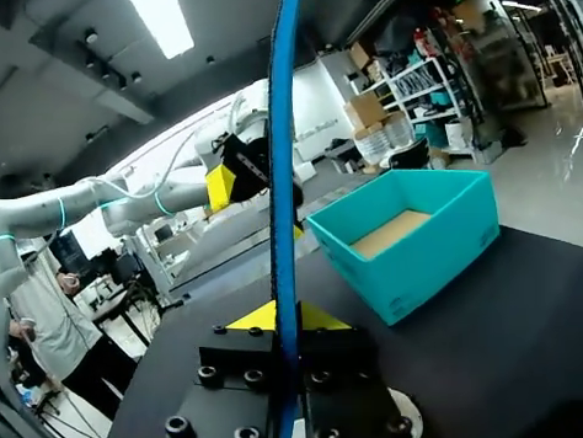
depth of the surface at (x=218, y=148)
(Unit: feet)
0.9 ft.
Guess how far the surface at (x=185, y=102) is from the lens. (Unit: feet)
14.0 ft.
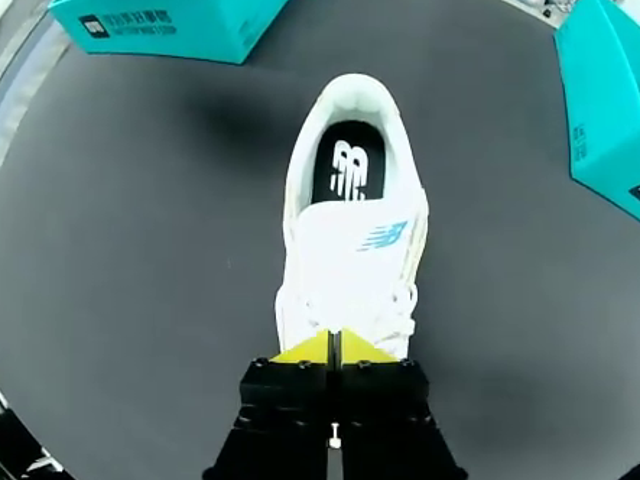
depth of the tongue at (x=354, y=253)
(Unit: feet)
0.5 ft.
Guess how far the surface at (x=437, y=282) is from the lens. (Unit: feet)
0.9 ft.
